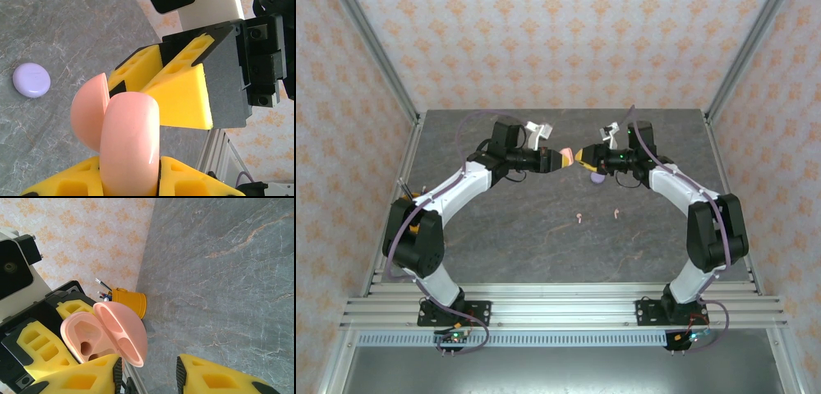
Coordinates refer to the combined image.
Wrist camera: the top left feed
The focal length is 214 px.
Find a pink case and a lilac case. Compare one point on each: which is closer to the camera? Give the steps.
Pink case: at (128, 160), depth ~ 6.4 cm
Lilac case: at (32, 80), depth ~ 28.5 cm
Compare the depths: 6.4 < 28.5
Closer to the camera: pink case
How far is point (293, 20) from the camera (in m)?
0.170
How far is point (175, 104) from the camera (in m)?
0.106
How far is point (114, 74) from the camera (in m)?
0.159
